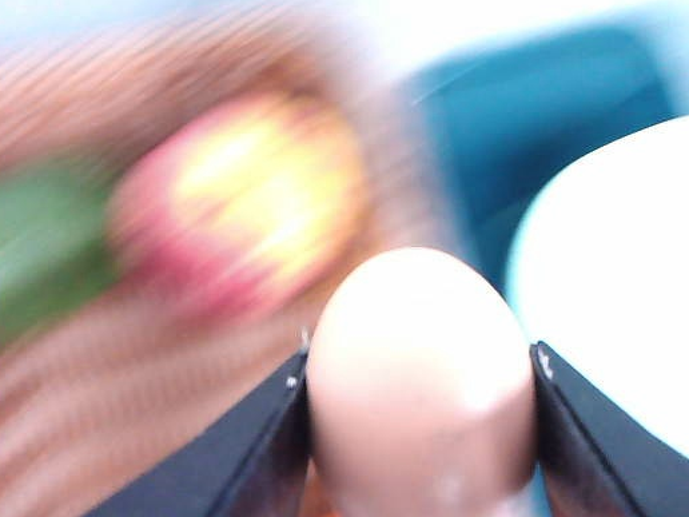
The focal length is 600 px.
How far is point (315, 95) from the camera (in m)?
0.245
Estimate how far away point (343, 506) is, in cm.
10.8
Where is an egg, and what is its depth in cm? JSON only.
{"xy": [421, 373], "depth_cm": 10.3}
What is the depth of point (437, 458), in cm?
10.1
